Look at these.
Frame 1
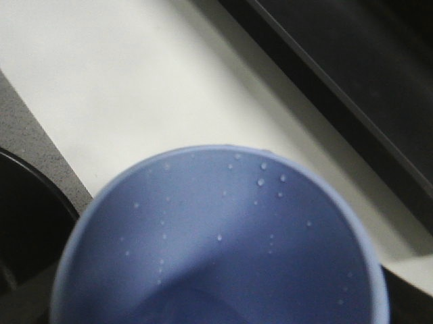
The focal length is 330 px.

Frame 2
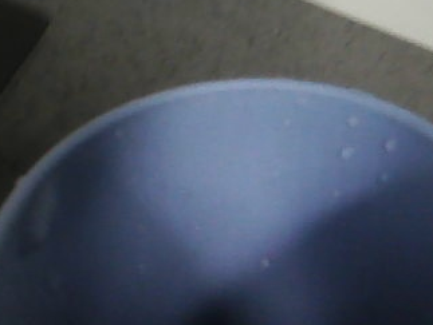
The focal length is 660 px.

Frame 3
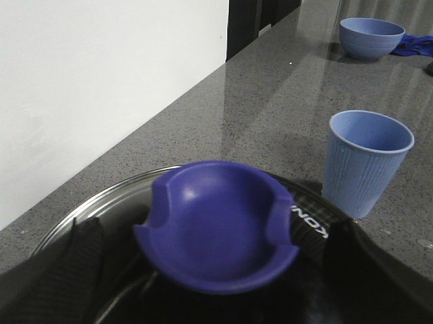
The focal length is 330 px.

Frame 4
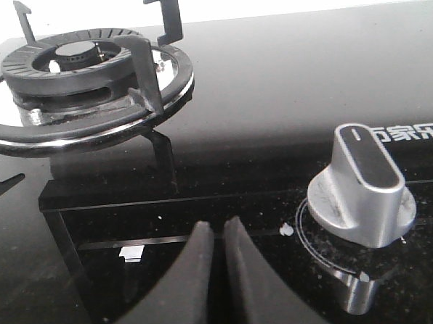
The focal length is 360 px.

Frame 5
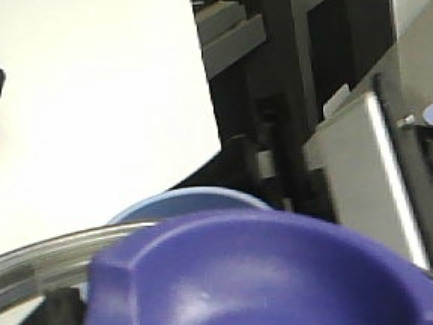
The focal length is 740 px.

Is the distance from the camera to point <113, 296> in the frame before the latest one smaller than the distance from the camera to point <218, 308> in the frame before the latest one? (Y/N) N
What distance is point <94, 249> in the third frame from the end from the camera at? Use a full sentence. The range from the camera to point <94, 249> in the third frame from the end is 9.3 cm.
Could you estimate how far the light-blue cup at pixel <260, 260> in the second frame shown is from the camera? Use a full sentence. Seen from the camera, the light-blue cup at pixel <260, 260> in the second frame shown lies at a depth of 11.7 cm.
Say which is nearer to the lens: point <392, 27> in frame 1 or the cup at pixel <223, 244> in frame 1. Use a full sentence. Between point <392, 27> in frame 1 and the cup at pixel <223, 244> in frame 1, the one that comes first in depth is the cup at pixel <223, 244> in frame 1.
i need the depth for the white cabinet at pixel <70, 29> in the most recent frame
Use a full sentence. From the look of it, the white cabinet at pixel <70, 29> in the most recent frame is 65.6 cm from the camera.
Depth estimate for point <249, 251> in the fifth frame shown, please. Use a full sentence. Along the camera's viewing axis, point <249, 251> in the fifth frame shown is 11.0 cm out.
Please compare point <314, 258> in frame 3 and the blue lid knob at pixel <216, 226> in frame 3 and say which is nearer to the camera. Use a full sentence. Between point <314, 258> in frame 3 and the blue lid knob at pixel <216, 226> in frame 3, the one that comes first in depth is the blue lid knob at pixel <216, 226> in frame 3.
